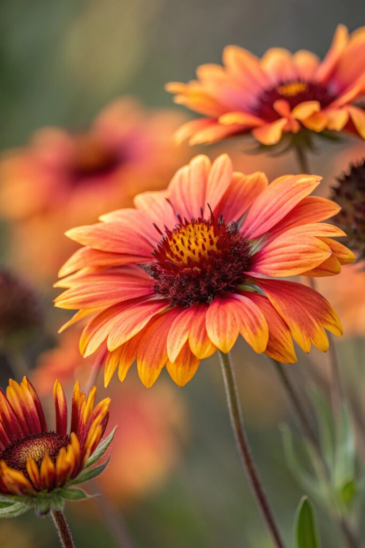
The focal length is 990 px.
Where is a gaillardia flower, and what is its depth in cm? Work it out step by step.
Pixel: (204, 271)
Edge pixels: (58, 305), (342, 233)
Apparent size = √((342 - 58)² + (305 - 233)²) = 293 px
True size ≈ 7.4 cm
Distance = focal length · true size / apparent size = 990 · 7.4 / 293 = 25.0 cm
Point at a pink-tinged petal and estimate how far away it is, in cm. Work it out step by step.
Pixel: (104, 292)
Edge pixels: (54, 301), (151, 283)
Apparent size = √((151 - 54)² + (301 - 283)²) = 99 px
True size ≈ 2.4 cm
Distance = focal length · true size / apparent size = 990 · 2.4 / 99 = 24.0 cm
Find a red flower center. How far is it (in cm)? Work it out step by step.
Pixel: (199, 260)
Edge pixels: (155, 281), (246, 238)
Apparent size = √((246 - 155)² + (281 - 238)²) = 101 px
True size ≈ 2.6 cm
Distance = focal length · true size / apparent size = 990 · 2.6 / 101 = 25.5 cm
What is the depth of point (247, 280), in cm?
24.9
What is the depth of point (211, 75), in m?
0.333
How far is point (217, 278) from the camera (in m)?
0.248
